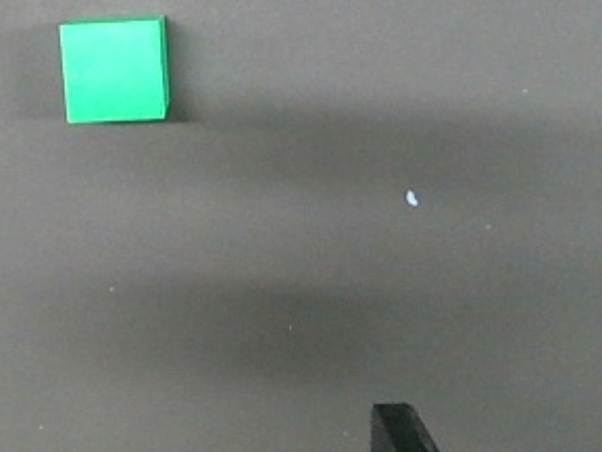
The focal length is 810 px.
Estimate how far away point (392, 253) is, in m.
0.331
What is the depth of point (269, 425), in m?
0.350
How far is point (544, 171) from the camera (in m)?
0.322
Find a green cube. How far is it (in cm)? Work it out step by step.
Location: (115, 71)
Edges: (62, 72), (166, 67)
Apparent size = sqrt((166 - 62)^2 + (72 - 67)^2) = 104 px
Real size: about 3.7 cm
Depth = focal length * real size / apparent size = 810 * 3.7 / 104 = 28.8 cm
